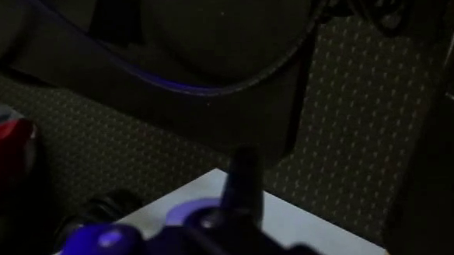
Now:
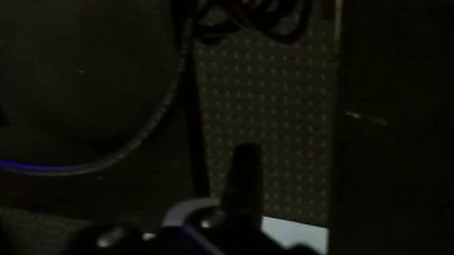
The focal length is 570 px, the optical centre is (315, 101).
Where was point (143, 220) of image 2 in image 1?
[235, 149]
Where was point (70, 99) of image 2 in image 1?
[205, 34]
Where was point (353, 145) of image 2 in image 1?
[444, 121]
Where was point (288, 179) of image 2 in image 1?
[320, 174]
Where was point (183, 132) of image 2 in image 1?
[294, 83]
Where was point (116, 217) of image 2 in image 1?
[213, 141]
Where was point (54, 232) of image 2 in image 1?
[91, 167]
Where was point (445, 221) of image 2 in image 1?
out of view
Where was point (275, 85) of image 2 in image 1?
[332, 82]
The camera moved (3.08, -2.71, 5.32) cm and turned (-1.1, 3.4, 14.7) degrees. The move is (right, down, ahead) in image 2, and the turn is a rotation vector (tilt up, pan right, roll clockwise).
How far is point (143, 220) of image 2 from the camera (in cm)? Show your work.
Same point in image 1: (235, 149)
Lens distortion: small
With the camera's turn undone = (235, 149) rotated by (1.1, -3.4, -14.7) degrees = (214, 162)
Disparity in x = 214 - 143 = 71 px
Pixels from centre = 214 - 315 = -101 px
Depth = (focal length · move right - pixels from centre · move ahead) / disparity = (570 · 3.08 - (-101) · 5.32) / 71 = (1755.6 - (-537.32)) / 71 = 2292.92 / 71 = 32.3 cm
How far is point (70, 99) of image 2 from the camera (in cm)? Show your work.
Same point in image 1: (205, 34)
Lens distortion: small
With the camera's turn undone = (205, 34) rotated by (1.1, -3.4, -14.7) degrees = (154, 57)
Disparity in x = 154 - 70 = 84 px
Pixels from centre = 154 - 315 = -161 px
Depth = (focal length · move right - pixels from centre · move ahead) / disparity = (570 · 3.08 - (-161) · 5.32) / 84 = (1755.6 - (-856.52)) / 84 = 2612.12 / 84 = 31.1 cm
